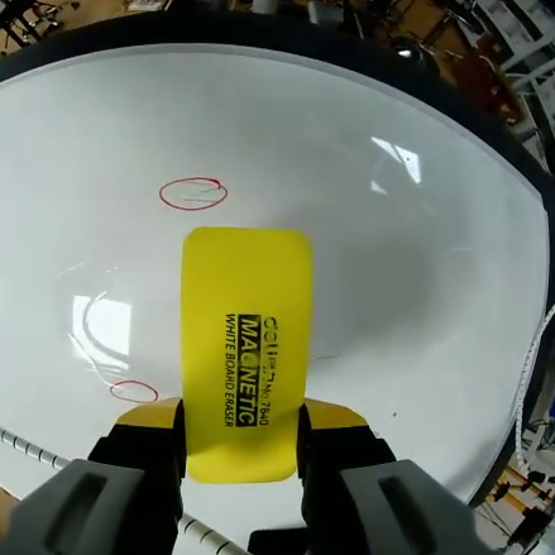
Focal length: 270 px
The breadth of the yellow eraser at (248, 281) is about 4.3 centimetres.
